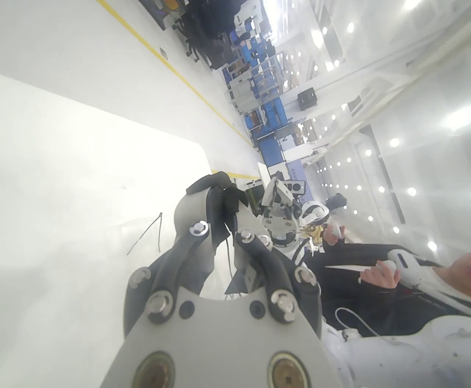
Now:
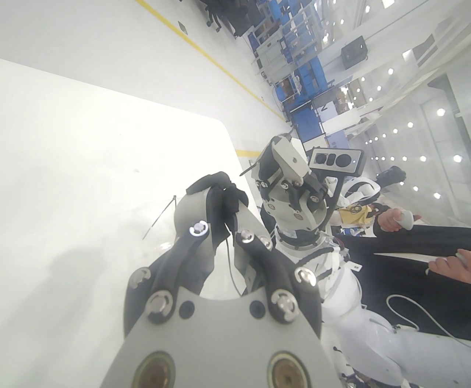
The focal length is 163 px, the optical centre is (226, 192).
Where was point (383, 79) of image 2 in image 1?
[329, 122]
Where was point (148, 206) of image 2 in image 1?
[133, 222]
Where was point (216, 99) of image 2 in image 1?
[192, 120]
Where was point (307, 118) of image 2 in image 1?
[271, 146]
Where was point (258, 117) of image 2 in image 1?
[229, 141]
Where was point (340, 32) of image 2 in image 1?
[297, 81]
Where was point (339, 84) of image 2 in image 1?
[296, 122]
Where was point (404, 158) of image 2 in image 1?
[346, 187]
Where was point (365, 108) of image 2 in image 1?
[316, 143]
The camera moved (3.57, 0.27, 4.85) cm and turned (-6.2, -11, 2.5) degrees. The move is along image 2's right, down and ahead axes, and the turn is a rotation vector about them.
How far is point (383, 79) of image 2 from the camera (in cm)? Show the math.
Same point in image 1: (329, 122)
Lens distortion: small
With the camera's turn undone = (329, 122) rotated by (6.2, 11, -2.5) degrees = (384, 80)
Parallax in x = 384 - 383 = 1 px, too small to triangulate
Depth: about 594.4 cm
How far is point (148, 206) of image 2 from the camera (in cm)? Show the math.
Same point in image 1: (133, 222)
Lens distortion: small
With the camera's turn undone = (133, 222) rotated by (6.2, 11, -2.5) degrees = (173, 205)
Parallax in x = 173 - 148 = 25 px
Pixels from centre = 173 - 226 = -53 px
Depth = (focal length * move right - pixels from centre * move ahead) / parallax = (163 * 3.57 - (-53) * 4.85) / 25 = (581.91 - (-257.05)) / 25 = 838.96 / 25 = 33.6 cm
